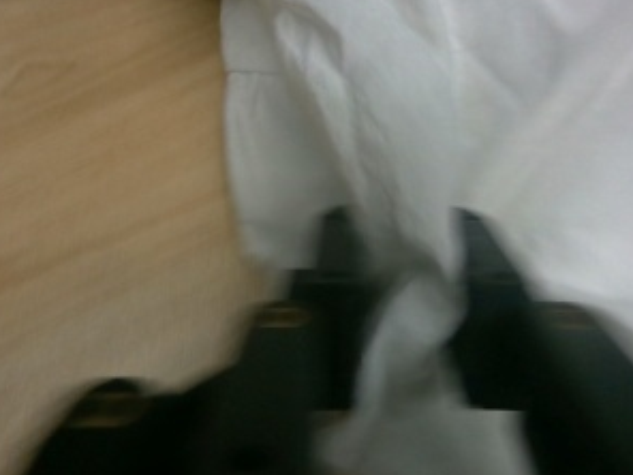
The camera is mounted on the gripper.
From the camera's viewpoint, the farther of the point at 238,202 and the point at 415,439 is the point at 238,202.
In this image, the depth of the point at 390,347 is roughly 86 mm.
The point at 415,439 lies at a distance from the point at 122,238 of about 85 mm.
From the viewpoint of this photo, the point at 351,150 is 107 mm away.
